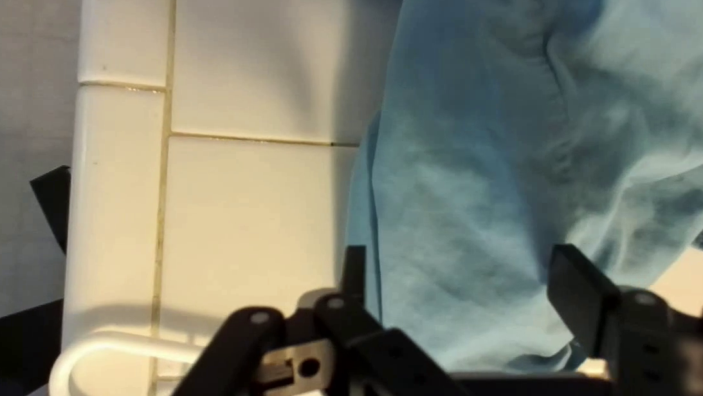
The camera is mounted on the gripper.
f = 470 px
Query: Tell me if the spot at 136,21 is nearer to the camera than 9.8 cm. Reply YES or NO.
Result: NO
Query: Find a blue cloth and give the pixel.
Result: 475,188
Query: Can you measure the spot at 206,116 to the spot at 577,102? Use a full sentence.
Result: In the real scene, the spot at 206,116 and the spot at 577,102 are separated by 15.9 cm, point to point.
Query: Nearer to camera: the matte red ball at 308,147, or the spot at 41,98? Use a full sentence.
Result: I don't see a matte red ball.
